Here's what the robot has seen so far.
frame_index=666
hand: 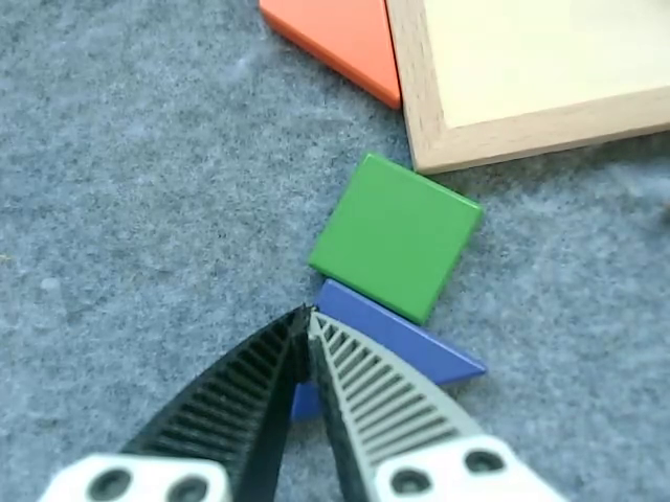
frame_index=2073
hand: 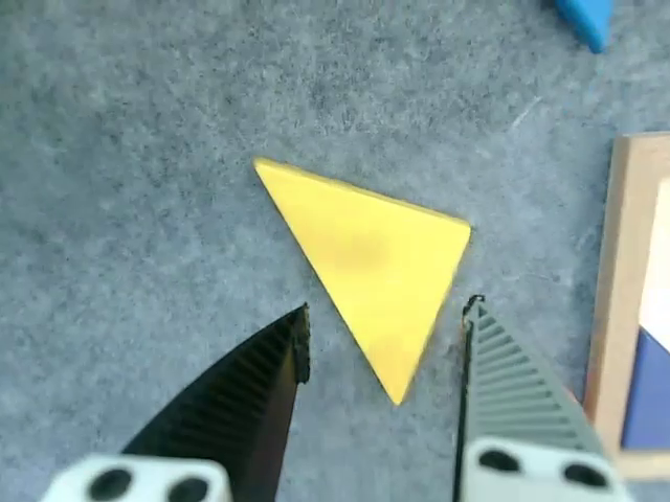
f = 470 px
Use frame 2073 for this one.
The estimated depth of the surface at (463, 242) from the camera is 14.7 cm.
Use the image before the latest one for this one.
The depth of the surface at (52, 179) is 15.0 cm.
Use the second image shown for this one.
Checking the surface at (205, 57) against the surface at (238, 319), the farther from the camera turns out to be the surface at (238, 319).
